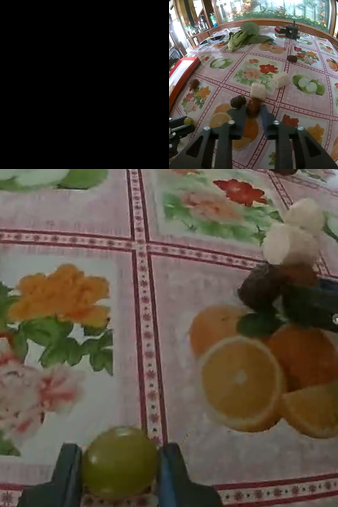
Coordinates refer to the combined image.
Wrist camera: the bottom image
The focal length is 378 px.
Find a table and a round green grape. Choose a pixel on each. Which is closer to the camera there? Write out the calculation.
Table: at (135, 193), depth: about 21.1 cm
Round green grape: at (121, 461), depth: about 11.0 cm
Compare the depths: 11.0 < 21.1
Closer: round green grape
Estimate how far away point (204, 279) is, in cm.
18.5
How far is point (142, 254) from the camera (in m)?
0.185
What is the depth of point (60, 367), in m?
0.147
